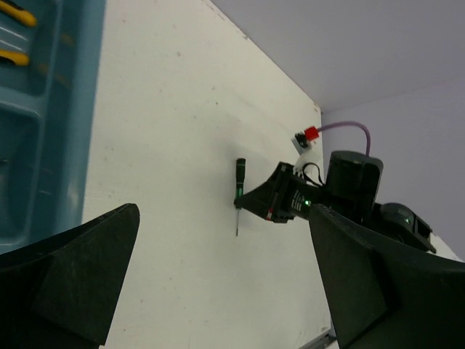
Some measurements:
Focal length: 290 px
<question>Which way, right or left in the image, would the pliers seen at <11, 59> be shoved if the thin green-and-black screwdriver seen at <241, 161> were pushed straight into it?
[A] right [B] left</question>
<answer>B</answer>
<question>An arrow drawn on the photo from the thin green-and-black screwdriver seen at <241, 161> to the pliers seen at <11, 59> points which way horizontally, left or right?
[A] left [B] right</question>
<answer>A</answer>
<question>A laser rangefinder at the camera fires one pulse that strikes both the thin green-and-black screwdriver seen at <241, 161> and the pliers seen at <11, 59>. Does the reflection off the thin green-and-black screwdriver seen at <241, 161> come back later?
[A] yes [B] no</question>
<answer>A</answer>
